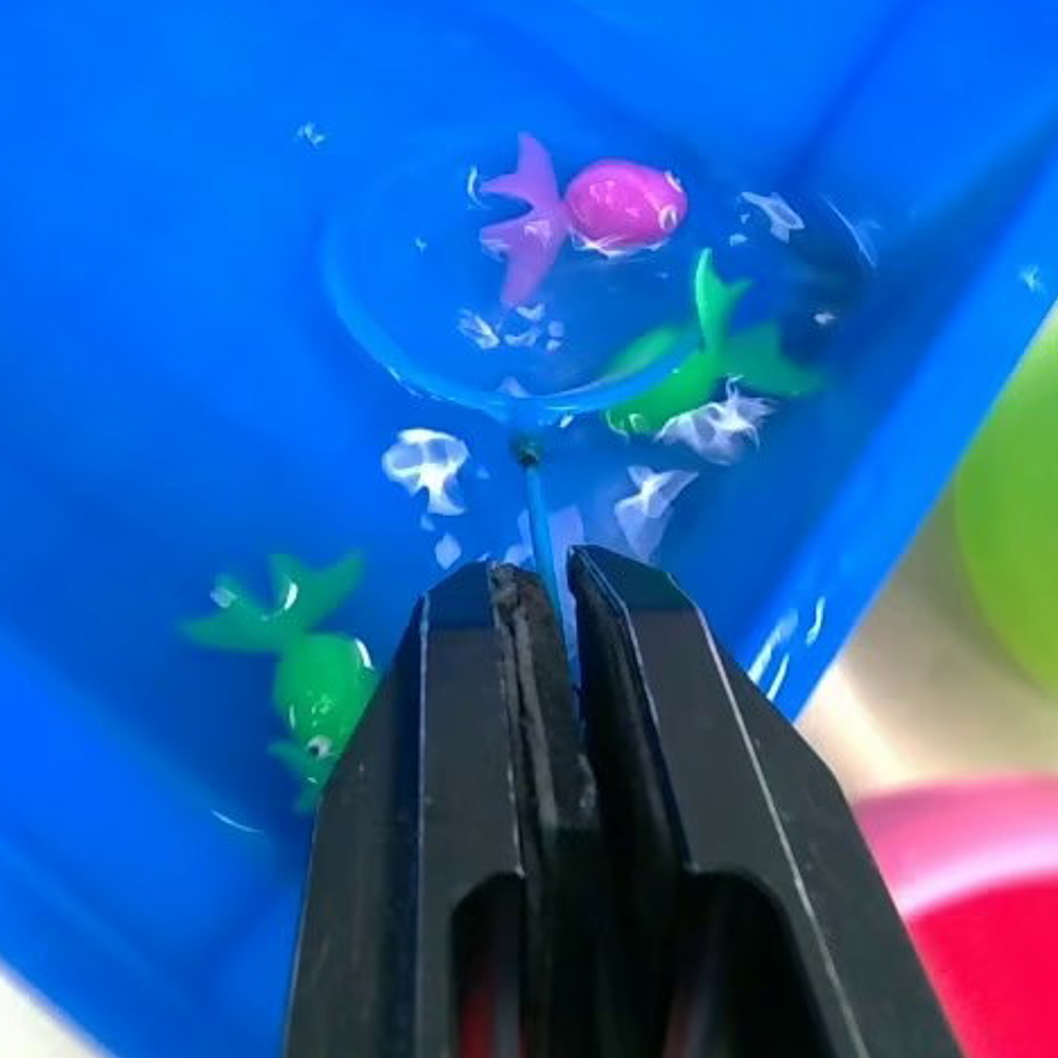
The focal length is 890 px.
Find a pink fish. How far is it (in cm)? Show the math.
Pixel: (604, 200)
Opposite edges: (480, 236), (644, 167)
Size in pixels = √((644 − 480)² + (236 − 167)²) = 178 px
Real size ≈ 3.7 cm
Depth = focal length × real size / size in pixels = 890 × 3.7 / 178 = 18.5 cm
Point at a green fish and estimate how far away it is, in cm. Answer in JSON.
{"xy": [708, 365], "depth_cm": 17.2}
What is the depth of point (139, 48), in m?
0.193
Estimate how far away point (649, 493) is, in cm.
16.7
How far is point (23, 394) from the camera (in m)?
0.167
